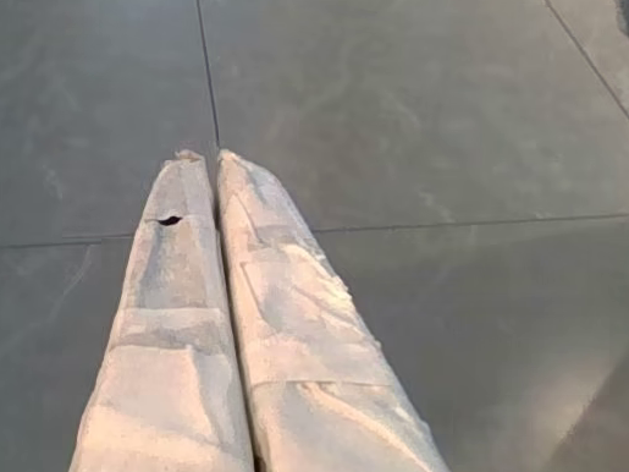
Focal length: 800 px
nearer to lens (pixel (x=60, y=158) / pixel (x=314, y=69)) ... pixel (x=60, y=158)
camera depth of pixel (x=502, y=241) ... 1.084 m
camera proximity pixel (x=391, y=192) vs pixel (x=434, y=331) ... pixel (x=434, y=331)
